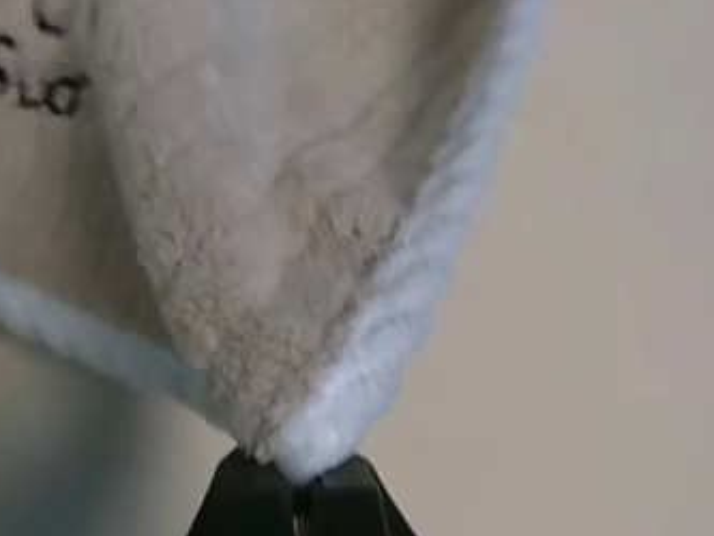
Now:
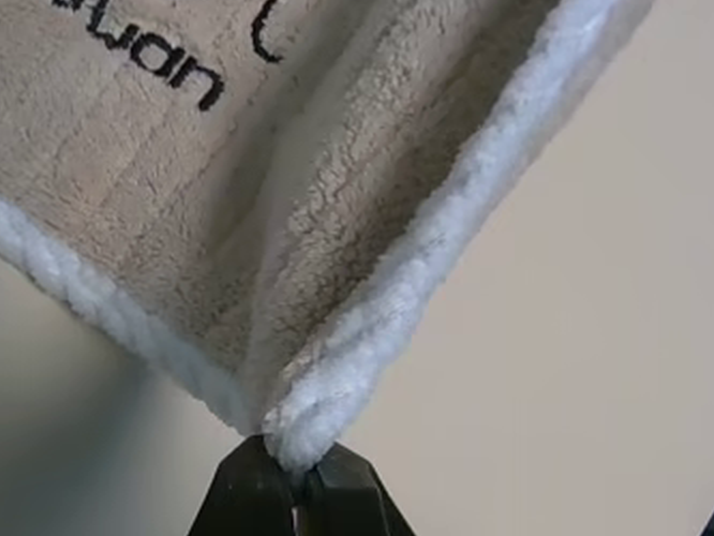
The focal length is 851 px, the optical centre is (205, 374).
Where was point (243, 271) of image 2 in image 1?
out of view
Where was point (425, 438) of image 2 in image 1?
out of view
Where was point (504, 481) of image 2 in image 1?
out of view
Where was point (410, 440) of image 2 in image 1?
out of view
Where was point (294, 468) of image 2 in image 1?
on the gripper
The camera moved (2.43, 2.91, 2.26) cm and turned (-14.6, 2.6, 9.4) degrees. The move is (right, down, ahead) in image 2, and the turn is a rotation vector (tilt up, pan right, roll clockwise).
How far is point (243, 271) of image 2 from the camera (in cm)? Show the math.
Same point in image 1: out of view, so can't triangulate
Depth by eye ≈ 16.1 cm
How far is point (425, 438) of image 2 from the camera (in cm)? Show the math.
Same point in image 1: out of view, so can't triangulate
Depth by eye ≈ 19.9 cm
